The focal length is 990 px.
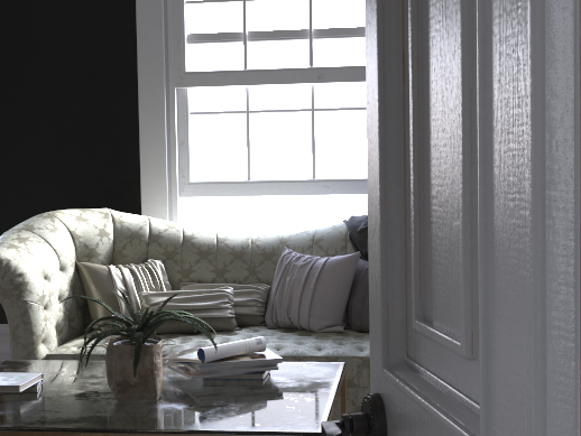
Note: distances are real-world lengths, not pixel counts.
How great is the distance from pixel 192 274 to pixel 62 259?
2.60 feet

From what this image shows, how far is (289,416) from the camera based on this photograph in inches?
121

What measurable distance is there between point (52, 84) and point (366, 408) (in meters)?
5.79

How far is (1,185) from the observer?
6.77m

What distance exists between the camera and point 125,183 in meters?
6.67

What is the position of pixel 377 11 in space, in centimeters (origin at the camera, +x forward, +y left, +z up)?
(124, -11, 25)

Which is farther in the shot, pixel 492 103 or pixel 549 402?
pixel 492 103

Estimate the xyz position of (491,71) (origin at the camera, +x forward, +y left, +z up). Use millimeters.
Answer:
(855, -172, 125)

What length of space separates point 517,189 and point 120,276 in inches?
196

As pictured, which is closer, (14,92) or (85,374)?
(85,374)

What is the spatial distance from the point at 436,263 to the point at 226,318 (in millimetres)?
4452

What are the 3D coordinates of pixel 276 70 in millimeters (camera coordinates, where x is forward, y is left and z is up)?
(6417, 92, 953)

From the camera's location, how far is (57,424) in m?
3.02

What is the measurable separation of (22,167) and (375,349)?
19.0ft

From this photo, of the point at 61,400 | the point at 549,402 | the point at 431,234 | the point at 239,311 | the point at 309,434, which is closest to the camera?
the point at 549,402

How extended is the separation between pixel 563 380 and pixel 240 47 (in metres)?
5.86

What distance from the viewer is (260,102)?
256 inches

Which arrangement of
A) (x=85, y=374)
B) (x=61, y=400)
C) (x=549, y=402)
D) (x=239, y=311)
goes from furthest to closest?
1. (x=239, y=311)
2. (x=85, y=374)
3. (x=61, y=400)
4. (x=549, y=402)

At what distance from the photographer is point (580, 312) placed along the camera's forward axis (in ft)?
2.41

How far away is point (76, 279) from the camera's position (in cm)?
566

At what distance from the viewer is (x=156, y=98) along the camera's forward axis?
6.48 meters

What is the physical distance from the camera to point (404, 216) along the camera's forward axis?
48.0 inches

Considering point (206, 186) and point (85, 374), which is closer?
point (85, 374)
